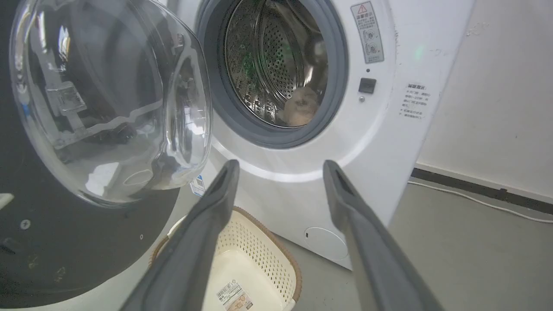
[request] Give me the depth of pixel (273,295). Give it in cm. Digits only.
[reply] 51.1
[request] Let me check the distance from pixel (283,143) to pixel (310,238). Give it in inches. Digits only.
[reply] 10.6
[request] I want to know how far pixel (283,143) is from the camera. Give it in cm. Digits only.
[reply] 47.2
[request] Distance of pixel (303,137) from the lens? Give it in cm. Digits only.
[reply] 43.7
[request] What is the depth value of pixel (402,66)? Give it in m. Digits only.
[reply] 0.278
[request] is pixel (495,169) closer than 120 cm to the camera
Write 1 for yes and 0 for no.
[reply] 1
